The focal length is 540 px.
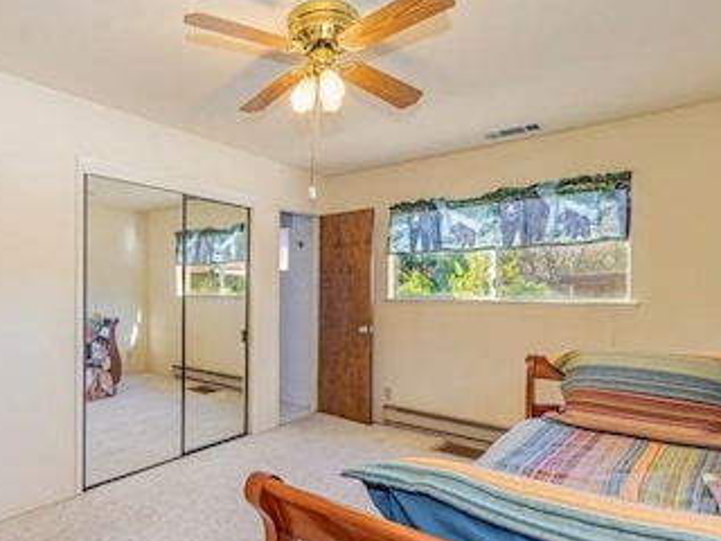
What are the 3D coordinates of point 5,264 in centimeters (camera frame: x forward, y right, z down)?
(269, -198, -3)

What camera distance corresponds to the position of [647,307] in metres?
4.00

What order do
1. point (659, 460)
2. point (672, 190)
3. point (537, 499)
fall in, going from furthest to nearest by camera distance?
point (672, 190) > point (659, 460) > point (537, 499)

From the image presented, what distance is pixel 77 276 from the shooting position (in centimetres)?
306

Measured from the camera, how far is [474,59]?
9.51 feet

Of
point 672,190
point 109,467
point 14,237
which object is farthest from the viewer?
point 672,190

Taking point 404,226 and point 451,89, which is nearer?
point 451,89

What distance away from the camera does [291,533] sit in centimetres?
99

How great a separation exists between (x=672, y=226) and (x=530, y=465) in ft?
8.24

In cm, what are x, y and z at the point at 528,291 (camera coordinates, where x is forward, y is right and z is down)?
(440, 122, 18)

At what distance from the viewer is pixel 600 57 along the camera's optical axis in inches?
118

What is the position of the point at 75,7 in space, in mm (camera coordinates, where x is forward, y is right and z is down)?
(2131, -1210, -1097)

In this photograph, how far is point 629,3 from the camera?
2473 millimetres

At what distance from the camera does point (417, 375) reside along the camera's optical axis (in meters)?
4.87

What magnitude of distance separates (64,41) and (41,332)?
1583 millimetres

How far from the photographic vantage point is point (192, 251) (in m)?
4.09

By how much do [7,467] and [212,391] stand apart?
1.80 m

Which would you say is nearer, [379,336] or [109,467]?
[109,467]

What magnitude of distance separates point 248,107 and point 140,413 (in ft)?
8.45

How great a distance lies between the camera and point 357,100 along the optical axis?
3.39m

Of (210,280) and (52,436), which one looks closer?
(52,436)

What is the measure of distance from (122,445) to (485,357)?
288cm

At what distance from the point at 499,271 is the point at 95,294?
10.1ft
